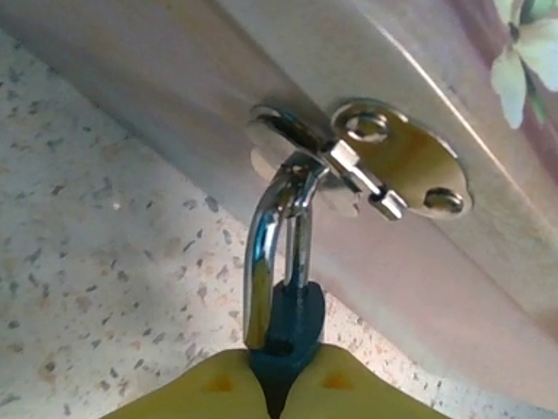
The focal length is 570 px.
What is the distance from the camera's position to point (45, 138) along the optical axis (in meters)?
0.118

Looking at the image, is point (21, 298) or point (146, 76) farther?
point (21, 298)

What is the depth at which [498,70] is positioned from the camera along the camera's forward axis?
0.205 feet

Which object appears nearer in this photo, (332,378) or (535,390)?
(332,378)

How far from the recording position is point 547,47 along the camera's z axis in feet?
0.226

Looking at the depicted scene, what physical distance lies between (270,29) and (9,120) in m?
0.074

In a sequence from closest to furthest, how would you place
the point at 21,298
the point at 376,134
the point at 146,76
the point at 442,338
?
the point at 376,134 < the point at 146,76 < the point at 21,298 < the point at 442,338

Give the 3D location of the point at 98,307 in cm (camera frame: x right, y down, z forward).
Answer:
(-4.0, 2.1, 12.4)

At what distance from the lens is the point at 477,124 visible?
6.1cm

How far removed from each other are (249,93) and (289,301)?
0.034 metres

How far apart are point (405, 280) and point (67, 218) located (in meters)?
0.072

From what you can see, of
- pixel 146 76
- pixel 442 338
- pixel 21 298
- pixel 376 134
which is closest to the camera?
pixel 376 134

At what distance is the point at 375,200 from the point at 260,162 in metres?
0.022

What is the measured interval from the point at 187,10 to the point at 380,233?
5.2 cm

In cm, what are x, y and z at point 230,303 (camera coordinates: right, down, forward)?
(-1.2, 2.3, 14.4)

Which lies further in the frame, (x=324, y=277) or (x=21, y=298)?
(x=324, y=277)

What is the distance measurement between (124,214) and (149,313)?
0.024m

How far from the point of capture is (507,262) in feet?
0.265

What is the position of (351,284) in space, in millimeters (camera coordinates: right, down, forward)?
(18, 18, 139)

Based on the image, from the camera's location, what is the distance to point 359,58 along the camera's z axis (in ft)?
0.197

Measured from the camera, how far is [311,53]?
6.3cm

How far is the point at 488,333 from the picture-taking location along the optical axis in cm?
11.7

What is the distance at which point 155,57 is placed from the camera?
8.5 centimetres
